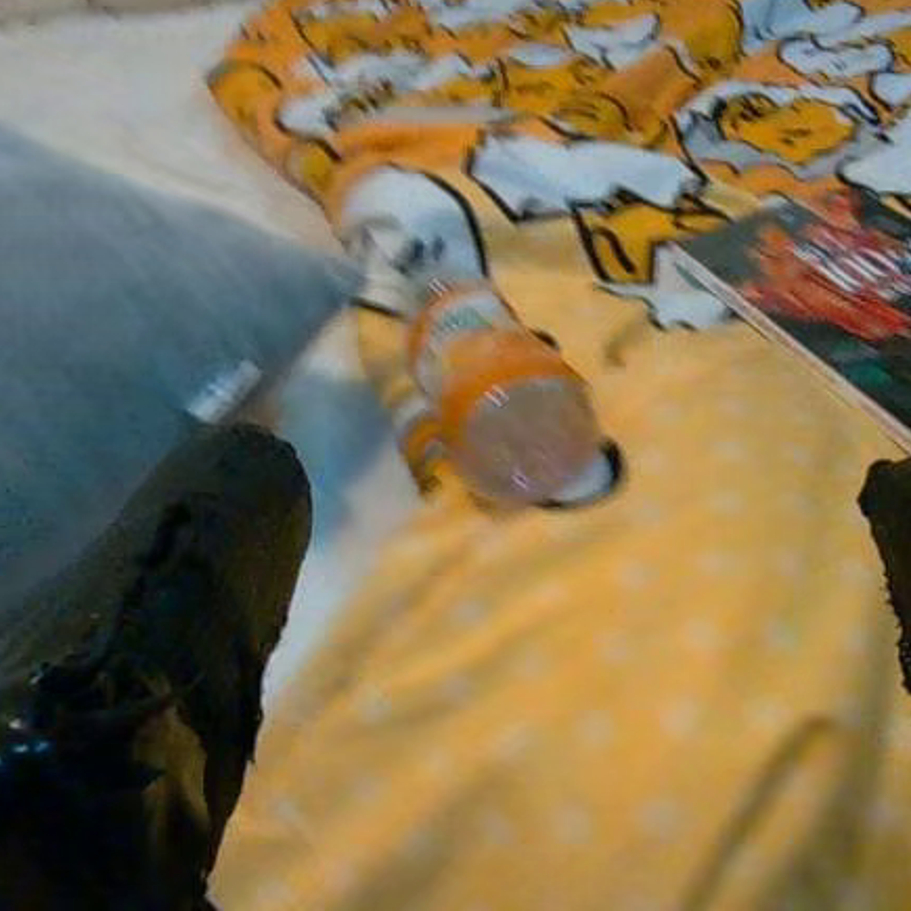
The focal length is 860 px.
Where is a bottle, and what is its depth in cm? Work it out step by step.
Pixel: (518, 428)
Edge pixels: (432, 411), (564, 362)
Apparent span = √((564 - 432)² + (411 - 362)²) = 141 px
True span ≈ 5.3 cm
Distance from the camera = focal length · true span / apparent span = 860 · 5.3 / 141 = 32.3 cm
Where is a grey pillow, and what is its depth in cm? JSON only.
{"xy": [49, 308], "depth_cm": 29.9}
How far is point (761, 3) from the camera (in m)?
0.89
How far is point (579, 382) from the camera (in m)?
0.32
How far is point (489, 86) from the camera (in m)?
0.78
